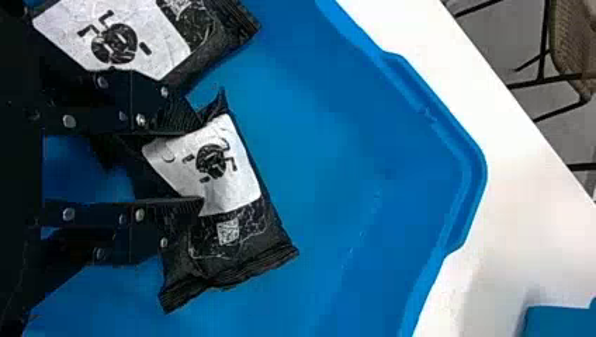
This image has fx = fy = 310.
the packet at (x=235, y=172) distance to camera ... 6.9 inches
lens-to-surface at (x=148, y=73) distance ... 7.0 inches
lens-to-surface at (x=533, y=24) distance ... 74.4 inches
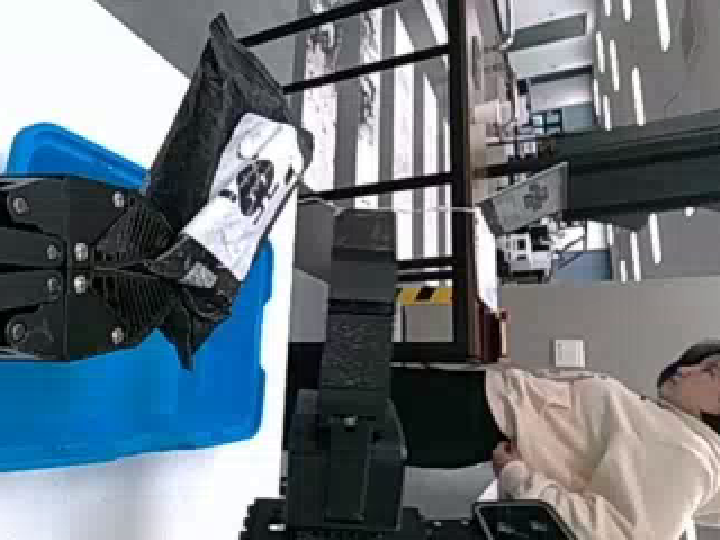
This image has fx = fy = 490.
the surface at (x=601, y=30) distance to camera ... 311.3 inches
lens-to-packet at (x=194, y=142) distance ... 8.1 inches
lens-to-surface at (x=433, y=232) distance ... 197.4 inches
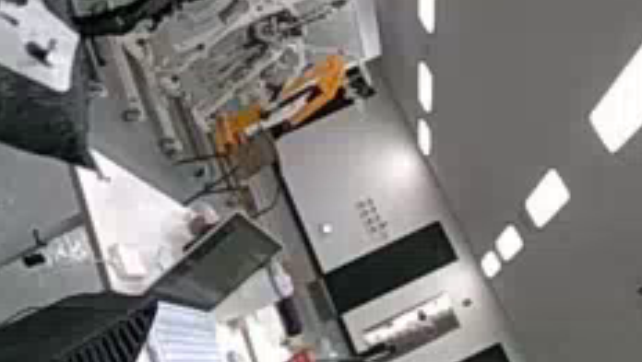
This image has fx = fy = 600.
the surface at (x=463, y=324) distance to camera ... 318.1 inches
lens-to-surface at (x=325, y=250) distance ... 312.3 inches
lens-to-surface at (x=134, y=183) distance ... 54.1 inches
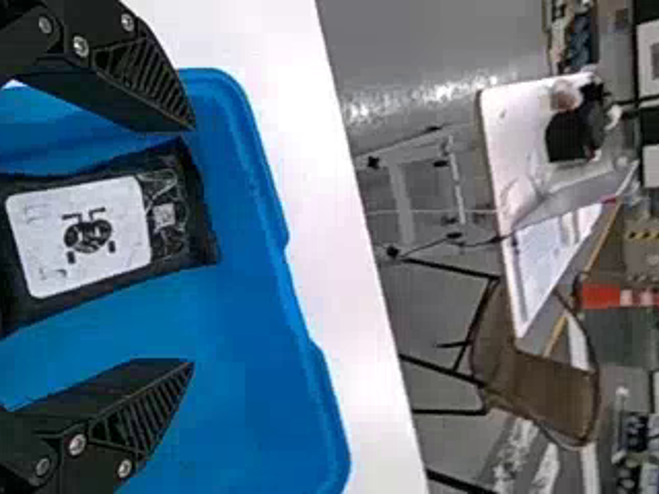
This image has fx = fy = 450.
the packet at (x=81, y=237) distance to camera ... 9.9 inches
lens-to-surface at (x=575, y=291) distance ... 175.3 inches
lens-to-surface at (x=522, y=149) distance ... 43.4 inches
